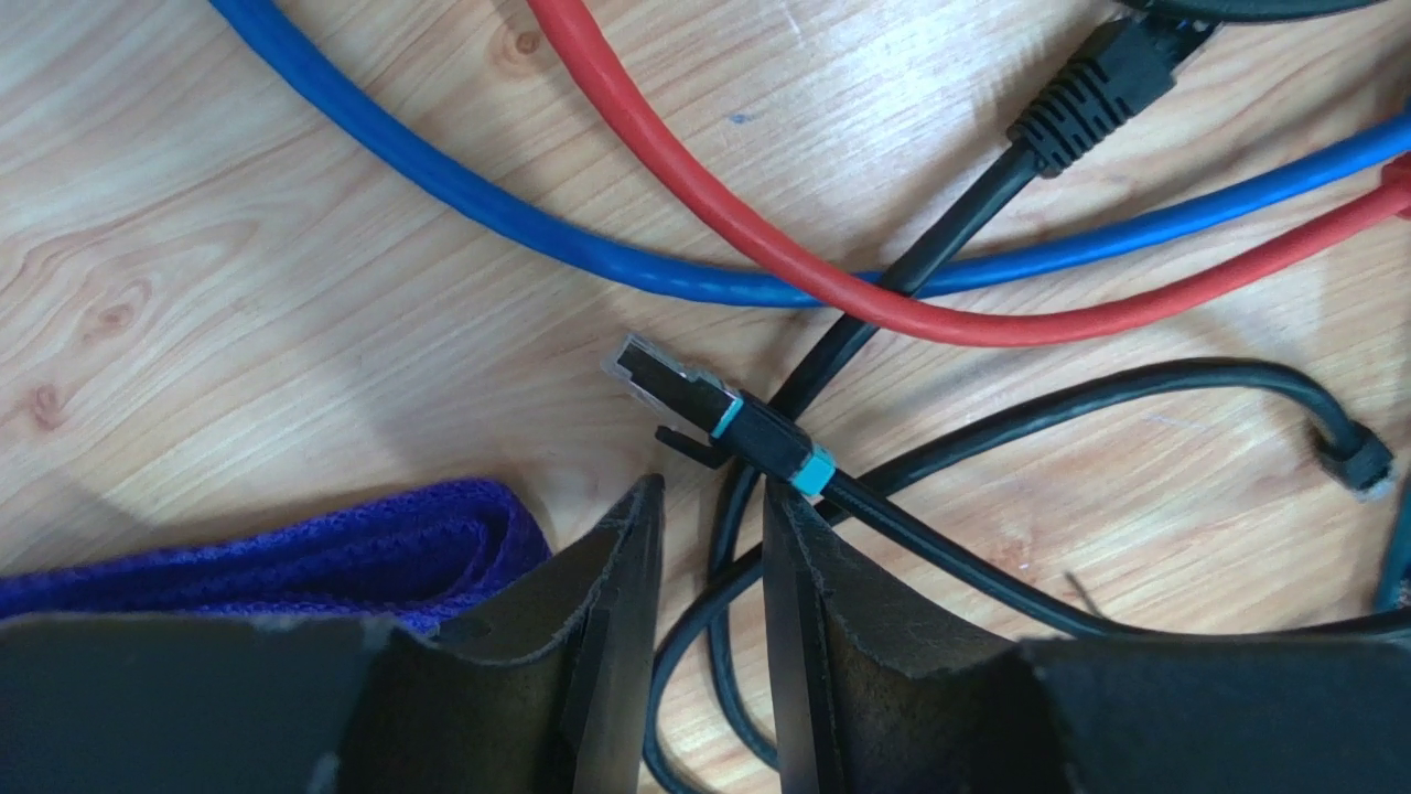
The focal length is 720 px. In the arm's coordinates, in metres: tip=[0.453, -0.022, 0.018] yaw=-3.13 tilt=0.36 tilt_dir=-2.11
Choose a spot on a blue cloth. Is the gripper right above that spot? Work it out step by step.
Blue cloth: at (419, 553)
Going straight down, the gripper lands at: (706, 476)
Error right in the picture ≈ -0.058 m
Error up in the picture ≈ -0.004 m
Picture right, in the arm's axes = (cos(yaw), sin(yaw)) = (cos(-3.13), sin(-3.13)) = (-1.000, -0.012)
Picture up, in the arm's axes = (-sin(yaw), cos(yaw)) = (0.012, -1.000)
Move = error right * picture right + error up * picture up = -0.058 * (-1.000, -0.012) + (-0.004) * (0.012, -1.000) = (0.058, 0.005) m
Target = tip + move = (0.453, -0.022) + (0.058, 0.005) = (0.511, -0.017) m
Length of the move = sqrt(0.058^2 + 0.005^2) = 0.058 m
Lined up (within 0.02 m)? 0.058 >= 0.02, so no
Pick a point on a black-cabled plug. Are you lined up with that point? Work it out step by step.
Black-cabled plug: at (1359, 467)
Going straight down, the gripper lands at: (706, 476)
Error right in the picture ≈ 0.173 m
Error up in the picture ≈ -0.016 m
Picture right, in the arm's axes = (cos(yaw), sin(yaw)) = (cos(-3.13), sin(-3.13)) = (-1.000, -0.012)
Picture up, in the arm's axes = (-sin(yaw), cos(yaw)) = (0.012, -1.000)
Move = error right * picture right + error up * picture up = 0.173 * (-1.000, -0.012) + (-0.016) * (0.012, -1.000) = (-0.173, 0.014) m
Target = tip + move = (0.453, -0.022) + (-0.173, 0.014) = (0.280, -0.008) m
Length of the move = sqrt((-0.173)^2 + 0.014^2) = 0.174 m
Lined up (within 0.02 m)? 0.174 >= 0.02, so no
